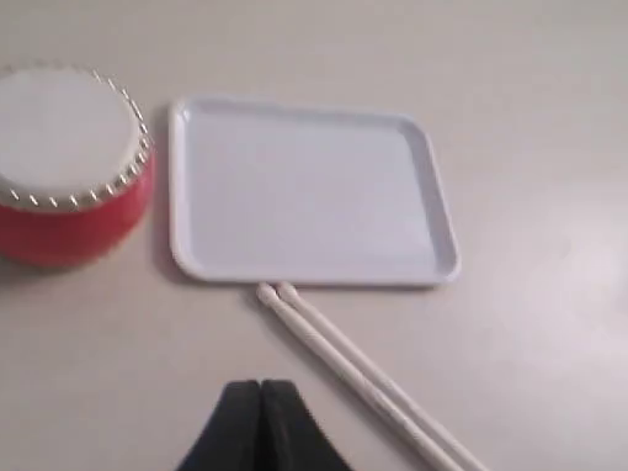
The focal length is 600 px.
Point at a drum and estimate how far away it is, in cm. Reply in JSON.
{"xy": [49, 162], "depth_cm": 36.6}
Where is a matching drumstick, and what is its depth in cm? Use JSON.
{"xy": [446, 466], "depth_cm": 45.3}
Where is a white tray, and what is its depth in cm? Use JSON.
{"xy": [298, 195], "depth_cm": 52.8}
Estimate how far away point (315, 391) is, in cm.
45.6
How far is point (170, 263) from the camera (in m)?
0.47
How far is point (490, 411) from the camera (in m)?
0.49
